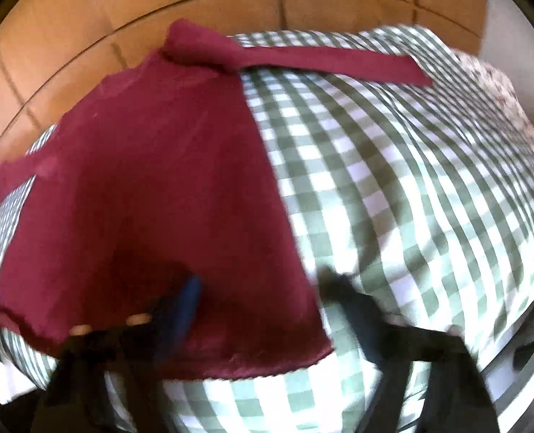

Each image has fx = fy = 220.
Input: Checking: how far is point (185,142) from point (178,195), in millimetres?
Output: 59 mm
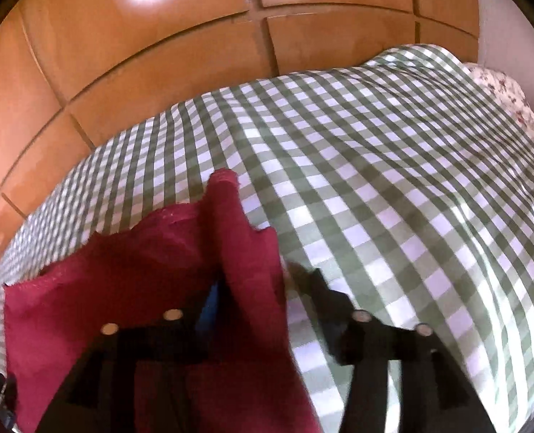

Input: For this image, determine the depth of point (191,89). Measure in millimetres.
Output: 341 mm
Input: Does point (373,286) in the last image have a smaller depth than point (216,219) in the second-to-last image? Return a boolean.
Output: true
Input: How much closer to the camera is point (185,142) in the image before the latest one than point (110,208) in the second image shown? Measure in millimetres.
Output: 61 mm
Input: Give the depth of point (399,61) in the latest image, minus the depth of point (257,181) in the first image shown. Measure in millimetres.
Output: 140 mm
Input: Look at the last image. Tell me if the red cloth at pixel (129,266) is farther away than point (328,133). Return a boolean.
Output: false
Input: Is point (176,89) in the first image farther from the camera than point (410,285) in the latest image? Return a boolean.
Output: true
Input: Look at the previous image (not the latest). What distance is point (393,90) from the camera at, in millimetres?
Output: 238 mm
